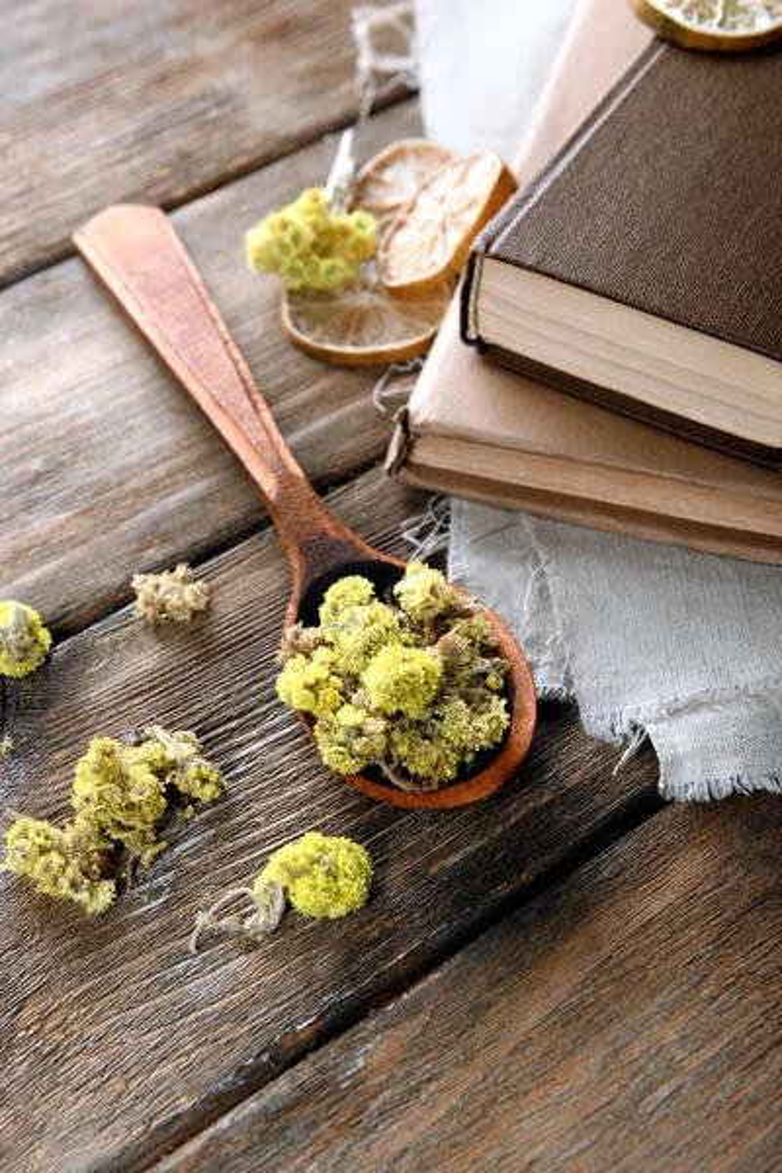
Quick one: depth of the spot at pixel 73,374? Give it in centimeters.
~53.3 cm

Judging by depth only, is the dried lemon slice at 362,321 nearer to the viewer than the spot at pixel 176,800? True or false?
false

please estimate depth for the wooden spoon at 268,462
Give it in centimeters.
~49.4 cm

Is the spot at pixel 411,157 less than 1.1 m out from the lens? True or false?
true

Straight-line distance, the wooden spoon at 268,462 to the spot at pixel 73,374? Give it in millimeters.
~77 mm

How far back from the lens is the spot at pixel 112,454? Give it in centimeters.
~51.6 cm

